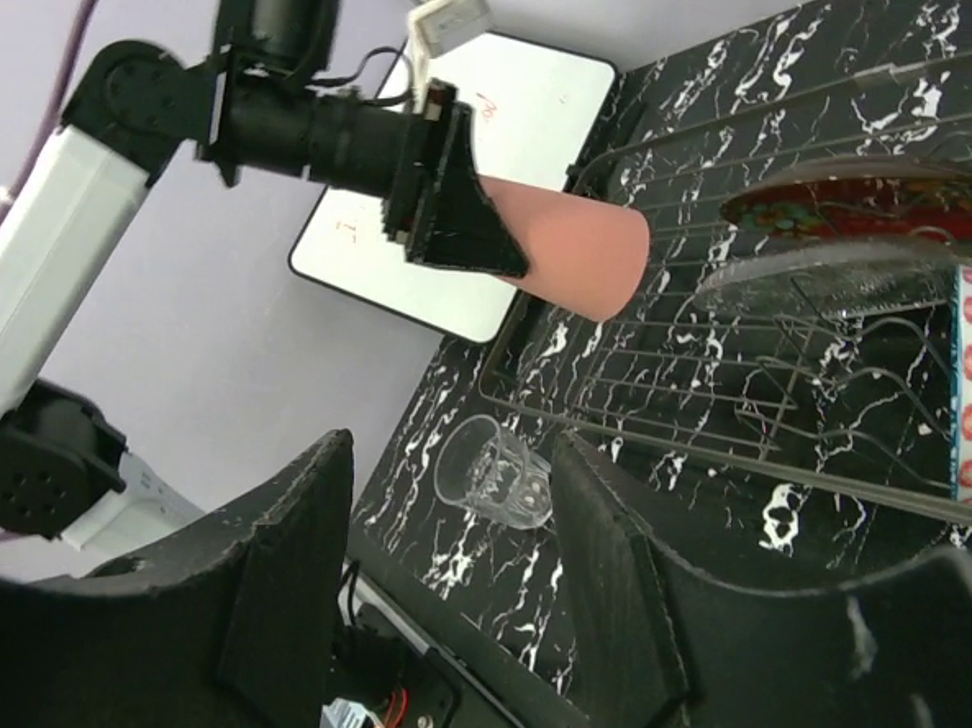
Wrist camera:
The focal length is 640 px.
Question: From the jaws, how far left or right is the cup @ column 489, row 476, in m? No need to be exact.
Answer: Just about 0.03 m right.

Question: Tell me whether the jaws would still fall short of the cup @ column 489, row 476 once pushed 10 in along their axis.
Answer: No

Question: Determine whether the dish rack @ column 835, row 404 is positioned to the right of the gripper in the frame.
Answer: Yes

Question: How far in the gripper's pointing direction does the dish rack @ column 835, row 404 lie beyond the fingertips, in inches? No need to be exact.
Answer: 7 in ahead.

